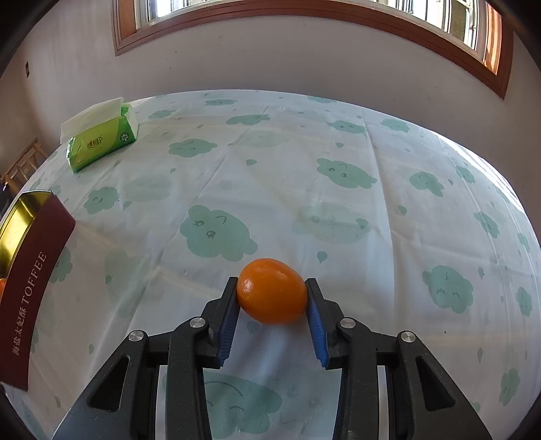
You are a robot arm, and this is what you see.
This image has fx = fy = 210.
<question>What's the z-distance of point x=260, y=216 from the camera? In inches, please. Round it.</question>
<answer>7 inches.</answer>
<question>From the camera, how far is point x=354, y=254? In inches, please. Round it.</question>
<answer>6 inches.</answer>
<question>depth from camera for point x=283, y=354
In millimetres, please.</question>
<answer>105 millimetres.</answer>
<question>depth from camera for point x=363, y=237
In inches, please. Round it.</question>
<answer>6 inches.</answer>
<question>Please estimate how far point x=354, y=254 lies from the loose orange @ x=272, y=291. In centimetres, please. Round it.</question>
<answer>8 centimetres.</answer>
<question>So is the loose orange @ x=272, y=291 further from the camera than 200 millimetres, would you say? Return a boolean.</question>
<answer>False</answer>
